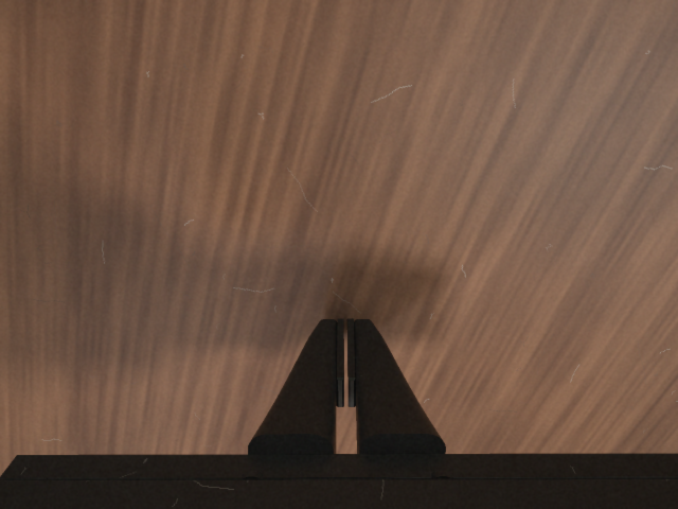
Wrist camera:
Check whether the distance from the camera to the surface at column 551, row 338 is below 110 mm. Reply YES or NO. NO
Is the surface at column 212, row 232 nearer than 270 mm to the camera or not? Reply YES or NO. YES
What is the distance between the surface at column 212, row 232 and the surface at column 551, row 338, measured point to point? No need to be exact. About 109 mm, straight-line.
